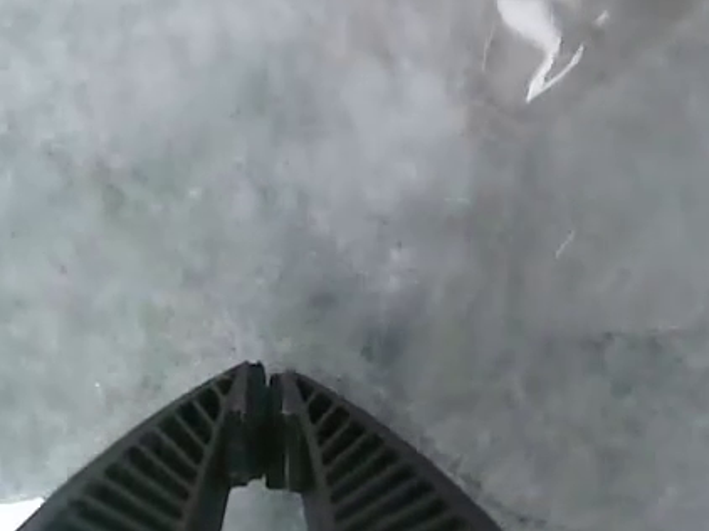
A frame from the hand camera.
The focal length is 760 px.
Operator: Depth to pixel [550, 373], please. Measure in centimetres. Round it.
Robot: 14
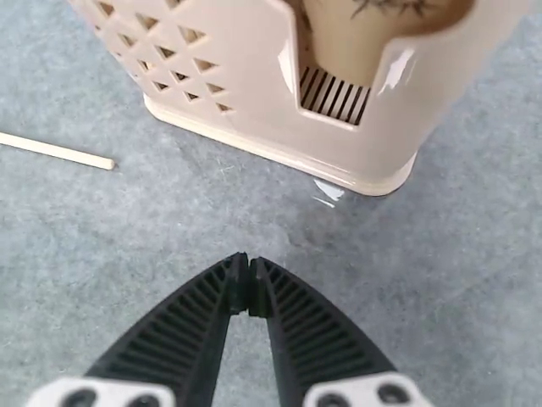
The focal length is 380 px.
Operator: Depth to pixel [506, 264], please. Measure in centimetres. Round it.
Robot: 18
